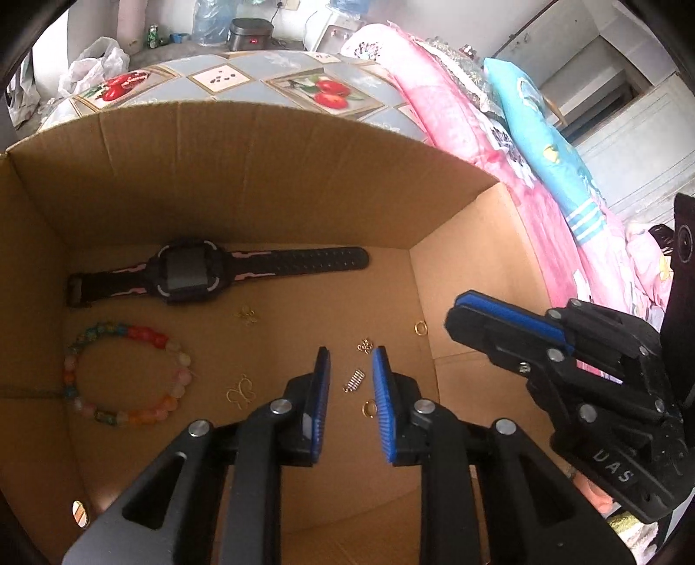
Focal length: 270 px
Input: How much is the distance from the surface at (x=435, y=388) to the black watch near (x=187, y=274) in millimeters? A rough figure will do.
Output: About 208 mm, straight-line.
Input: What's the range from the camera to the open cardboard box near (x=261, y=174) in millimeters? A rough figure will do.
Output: It's roughly 122 mm from the lens.
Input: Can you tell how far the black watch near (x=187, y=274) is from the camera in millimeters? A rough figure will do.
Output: I'd say 145 mm.
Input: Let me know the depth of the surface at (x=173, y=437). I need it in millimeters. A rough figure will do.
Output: That's 119 mm.
